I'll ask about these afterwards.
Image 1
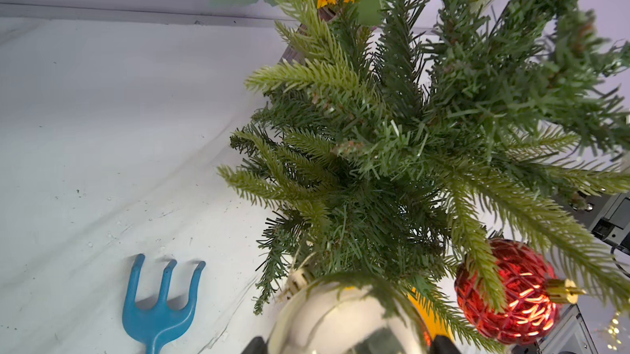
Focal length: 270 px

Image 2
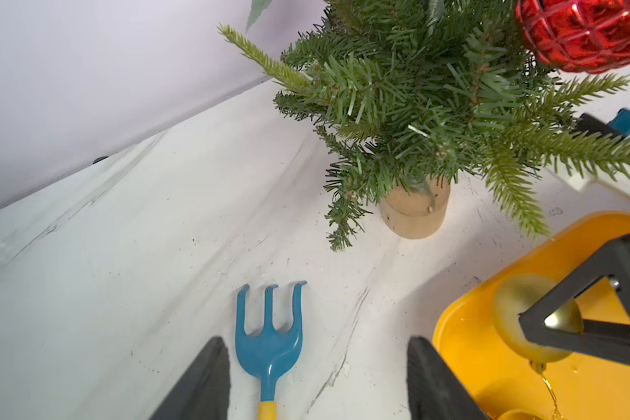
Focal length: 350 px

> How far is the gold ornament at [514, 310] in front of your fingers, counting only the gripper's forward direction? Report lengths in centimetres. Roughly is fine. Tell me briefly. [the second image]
Something like 12cm.
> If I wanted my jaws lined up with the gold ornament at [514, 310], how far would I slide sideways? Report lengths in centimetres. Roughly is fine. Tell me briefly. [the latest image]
About 14cm right, I think.
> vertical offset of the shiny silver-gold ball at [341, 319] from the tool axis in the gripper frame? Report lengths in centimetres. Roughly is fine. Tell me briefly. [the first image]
Just 3cm up.
